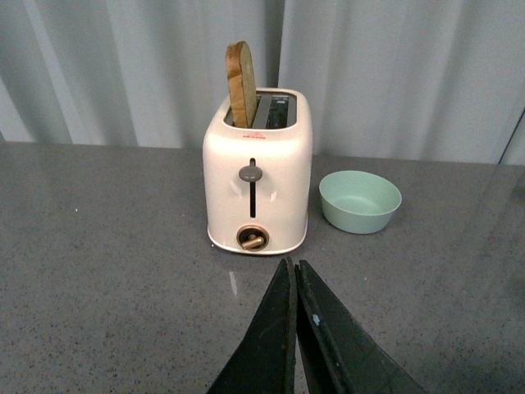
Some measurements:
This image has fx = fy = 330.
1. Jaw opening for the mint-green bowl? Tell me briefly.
Close to 11.4 centimeters.
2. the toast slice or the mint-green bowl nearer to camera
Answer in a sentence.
Pretty sure it's the toast slice.
